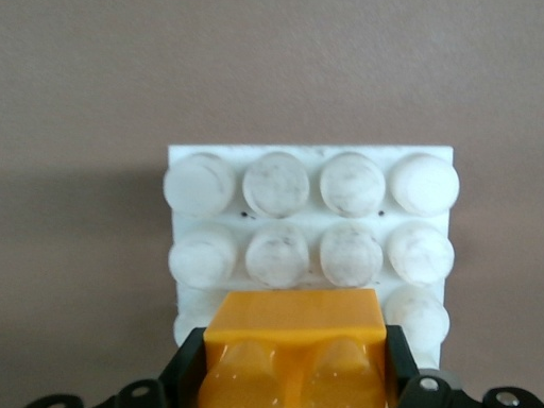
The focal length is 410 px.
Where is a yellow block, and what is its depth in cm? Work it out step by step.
Location: (291, 351)
Edges: (208, 364), (383, 363)
Span in pixels = sqrt((383 - 208)**2 + (364 - 363)**2) = 175 px
Real span ~ 6.0 cm
Depth = focal length * real span / span in pixels = 410 * 6.0 / 175 = 14.1 cm
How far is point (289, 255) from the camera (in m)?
0.183
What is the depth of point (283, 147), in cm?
18.7
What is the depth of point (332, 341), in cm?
14.0
